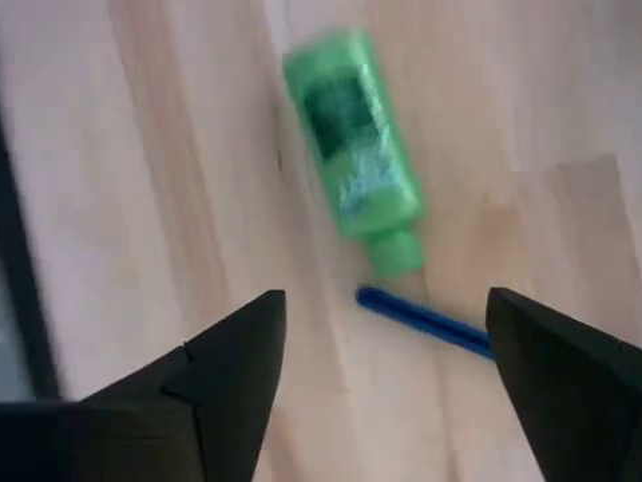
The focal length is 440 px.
**Question:** from the fingertips, is the green bottle at pixel 340,99 under 4 centimeters away
(yes/no)
**Answer:** no

